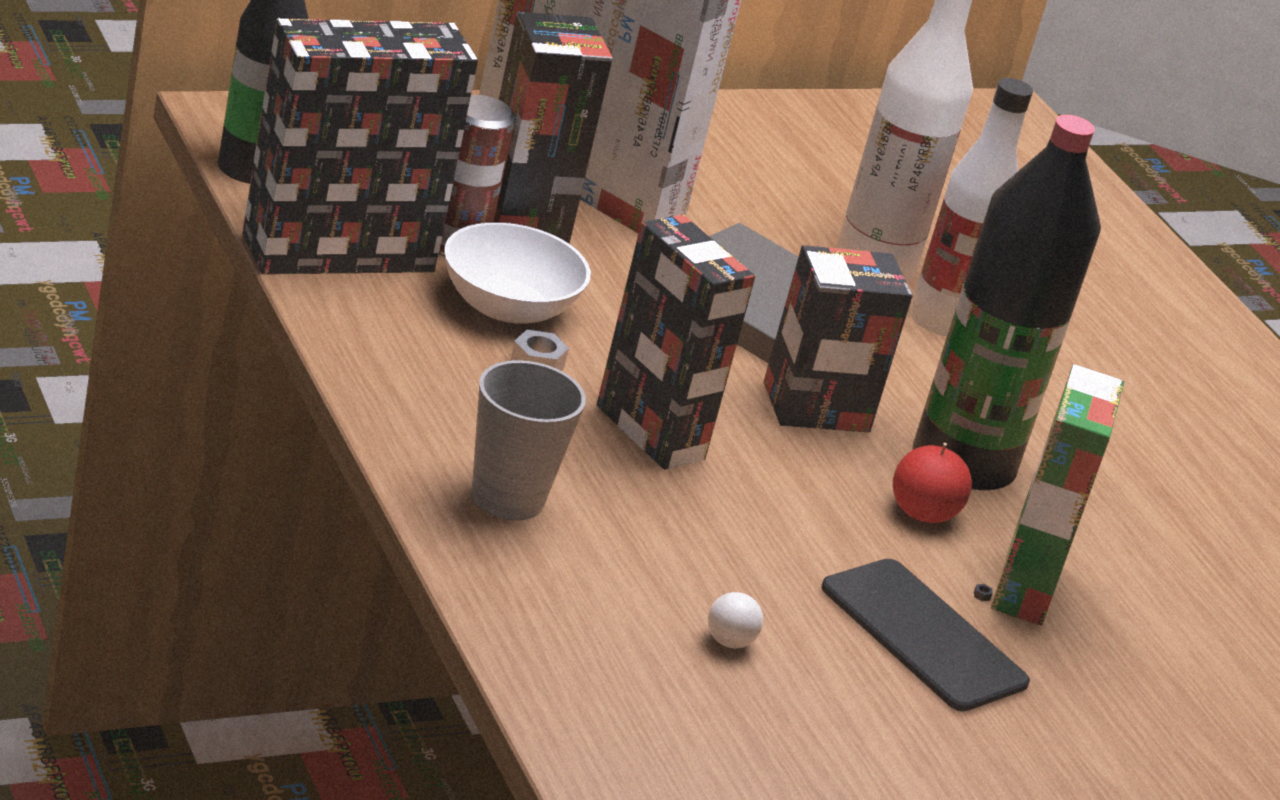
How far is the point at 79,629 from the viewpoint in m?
2.977

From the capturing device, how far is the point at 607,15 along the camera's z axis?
252.1 centimetres

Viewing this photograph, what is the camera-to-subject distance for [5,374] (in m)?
3.572

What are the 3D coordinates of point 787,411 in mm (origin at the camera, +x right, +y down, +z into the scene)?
(119, 9, 2357)

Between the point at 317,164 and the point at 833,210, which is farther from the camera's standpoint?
the point at 833,210

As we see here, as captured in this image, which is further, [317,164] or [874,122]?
[874,122]

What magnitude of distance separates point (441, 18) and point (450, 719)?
2.796 ft

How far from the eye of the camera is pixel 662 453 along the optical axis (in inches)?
89.43

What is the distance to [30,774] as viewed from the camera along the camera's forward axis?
298.9 cm

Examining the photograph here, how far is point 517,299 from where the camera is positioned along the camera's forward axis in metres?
2.358

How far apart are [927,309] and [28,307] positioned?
1551mm

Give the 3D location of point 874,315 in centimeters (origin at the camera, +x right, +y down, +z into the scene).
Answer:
(18.5, -6.7, 231.9)

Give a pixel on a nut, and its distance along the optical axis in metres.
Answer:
[540, 349], 2.369 metres

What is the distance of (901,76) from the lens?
2.509 m

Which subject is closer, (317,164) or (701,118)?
(317,164)

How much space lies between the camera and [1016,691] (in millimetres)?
2125

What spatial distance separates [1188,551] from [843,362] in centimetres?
31.4

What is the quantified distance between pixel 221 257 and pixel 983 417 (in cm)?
83.1
